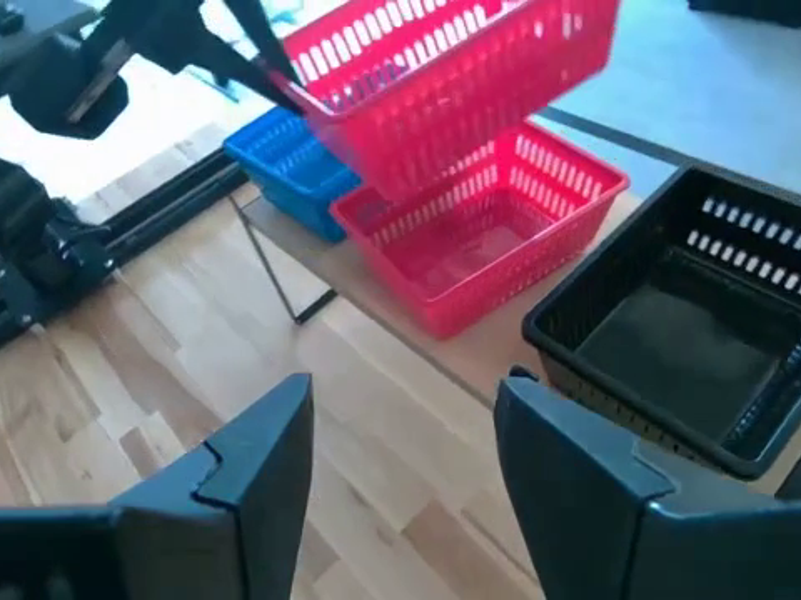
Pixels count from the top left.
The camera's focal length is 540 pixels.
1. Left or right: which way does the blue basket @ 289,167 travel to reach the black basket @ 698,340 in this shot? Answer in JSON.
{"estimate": "right"}
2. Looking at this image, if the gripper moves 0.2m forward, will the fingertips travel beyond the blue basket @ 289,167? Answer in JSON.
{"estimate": false}
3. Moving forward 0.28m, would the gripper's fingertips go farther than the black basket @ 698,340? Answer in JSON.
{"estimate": true}
